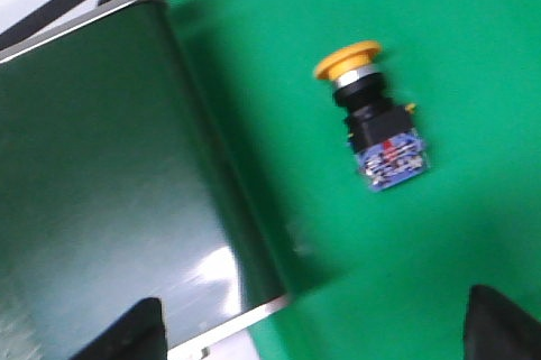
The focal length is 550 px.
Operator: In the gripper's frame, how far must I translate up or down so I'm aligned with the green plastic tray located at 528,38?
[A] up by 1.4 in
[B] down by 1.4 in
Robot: A
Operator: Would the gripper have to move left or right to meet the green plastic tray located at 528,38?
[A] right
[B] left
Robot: A
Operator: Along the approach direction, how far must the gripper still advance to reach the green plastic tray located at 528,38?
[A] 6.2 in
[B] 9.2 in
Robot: B
